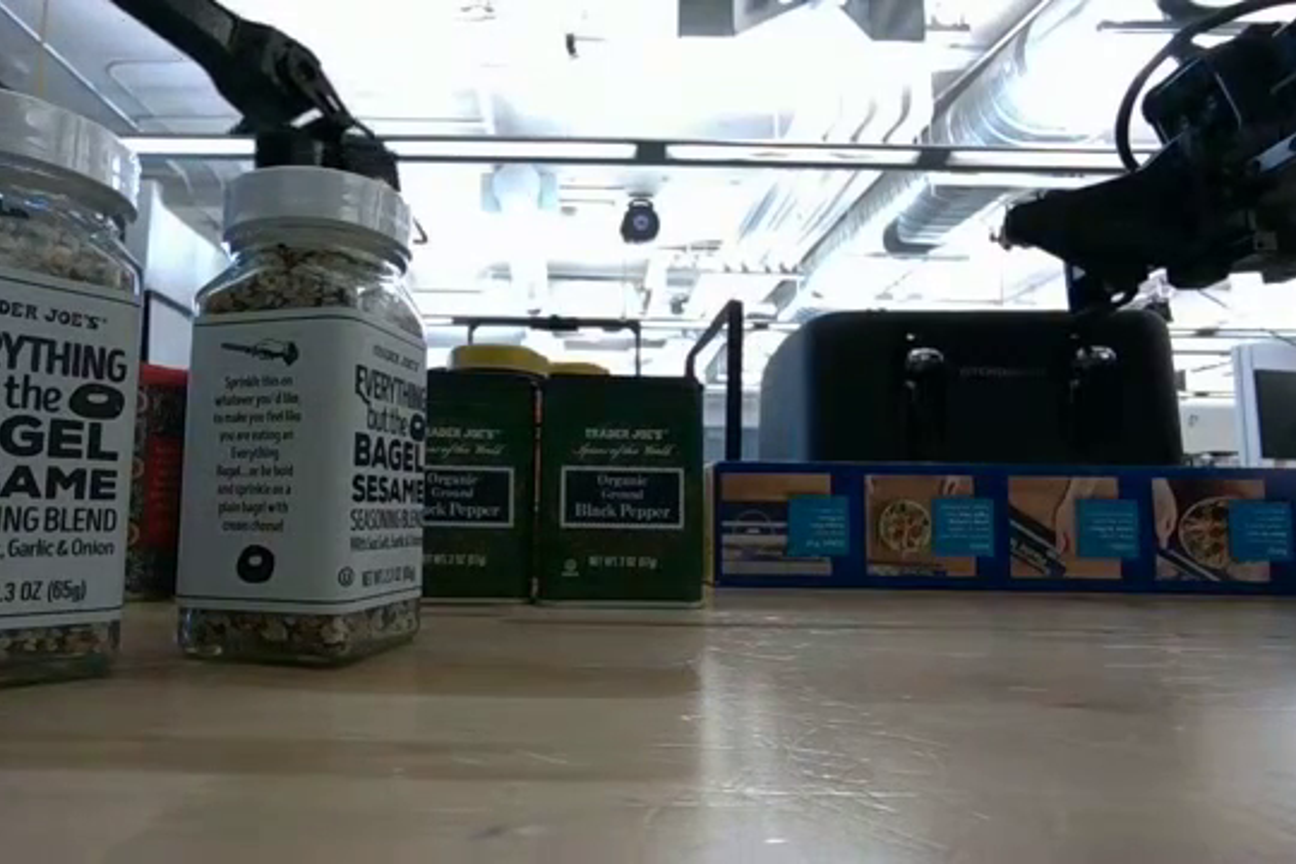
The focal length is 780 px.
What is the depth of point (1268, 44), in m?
0.349
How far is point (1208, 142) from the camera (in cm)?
38.9
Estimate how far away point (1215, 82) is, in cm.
37.3
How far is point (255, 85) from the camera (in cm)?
63.8
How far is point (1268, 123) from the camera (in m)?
0.358
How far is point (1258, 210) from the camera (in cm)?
35.6
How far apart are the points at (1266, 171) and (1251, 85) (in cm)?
6.5
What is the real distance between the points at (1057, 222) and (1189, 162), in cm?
5.5
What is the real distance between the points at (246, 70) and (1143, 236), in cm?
61.8
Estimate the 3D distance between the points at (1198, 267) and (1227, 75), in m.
0.089
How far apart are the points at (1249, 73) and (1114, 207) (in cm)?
8.1
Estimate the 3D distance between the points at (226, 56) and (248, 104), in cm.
5.0
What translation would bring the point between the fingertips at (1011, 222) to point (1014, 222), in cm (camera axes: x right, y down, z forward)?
-0.1, 0.1, -0.4
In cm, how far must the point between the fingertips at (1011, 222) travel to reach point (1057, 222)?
1.9
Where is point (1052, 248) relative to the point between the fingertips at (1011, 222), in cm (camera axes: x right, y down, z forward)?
2.1, 1.3, 0.1
